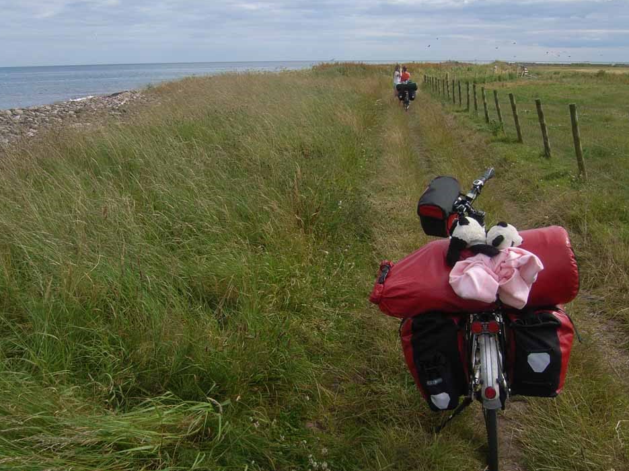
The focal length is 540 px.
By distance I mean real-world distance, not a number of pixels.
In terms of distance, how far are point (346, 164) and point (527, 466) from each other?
254 inches

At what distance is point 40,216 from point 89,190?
861mm

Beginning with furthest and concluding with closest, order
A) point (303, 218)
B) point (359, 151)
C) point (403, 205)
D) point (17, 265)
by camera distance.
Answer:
point (359, 151) → point (403, 205) → point (303, 218) → point (17, 265)

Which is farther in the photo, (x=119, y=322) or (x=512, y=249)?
(x=119, y=322)

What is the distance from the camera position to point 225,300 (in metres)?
3.98

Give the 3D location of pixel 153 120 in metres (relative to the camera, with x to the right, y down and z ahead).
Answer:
(-2.49, -1.78, 8.57)

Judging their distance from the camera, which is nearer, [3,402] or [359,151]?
[3,402]

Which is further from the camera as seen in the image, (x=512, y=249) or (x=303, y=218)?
(x=303, y=218)

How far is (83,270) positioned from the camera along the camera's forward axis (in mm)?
3553

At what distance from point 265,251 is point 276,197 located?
1.15 metres

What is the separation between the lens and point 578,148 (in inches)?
331

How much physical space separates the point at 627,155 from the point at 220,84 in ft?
36.0

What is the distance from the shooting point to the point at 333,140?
31.5ft

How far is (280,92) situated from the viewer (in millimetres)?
14407

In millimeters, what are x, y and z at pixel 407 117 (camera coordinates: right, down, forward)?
(3077, -3890, 18057)

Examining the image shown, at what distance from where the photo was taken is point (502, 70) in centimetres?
5260

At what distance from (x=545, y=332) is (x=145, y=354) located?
7.05ft

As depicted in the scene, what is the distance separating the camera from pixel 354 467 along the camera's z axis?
109 inches

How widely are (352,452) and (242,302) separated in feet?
4.76

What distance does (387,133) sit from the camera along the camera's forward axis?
44.2ft

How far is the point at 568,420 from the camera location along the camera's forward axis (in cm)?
299

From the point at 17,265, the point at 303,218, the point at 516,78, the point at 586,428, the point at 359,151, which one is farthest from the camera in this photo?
the point at 516,78

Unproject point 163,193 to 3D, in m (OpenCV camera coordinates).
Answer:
(-1.43, -0.39, 5.20)
